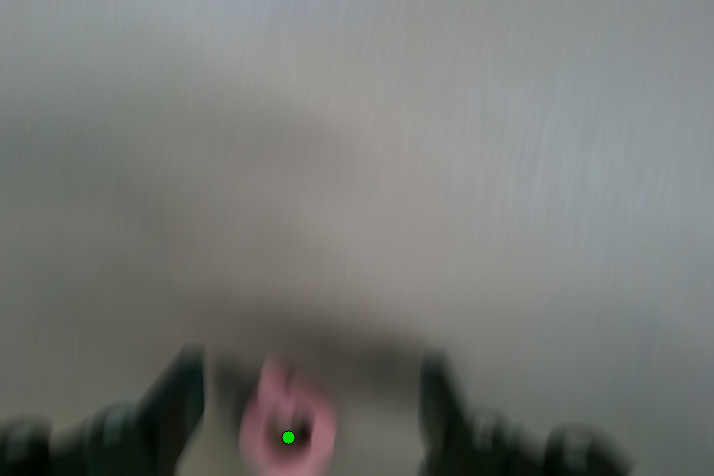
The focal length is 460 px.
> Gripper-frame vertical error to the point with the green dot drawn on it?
0.014 m down.
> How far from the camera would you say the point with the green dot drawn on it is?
0.159 m.
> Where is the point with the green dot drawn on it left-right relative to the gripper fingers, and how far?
0.008 m left.
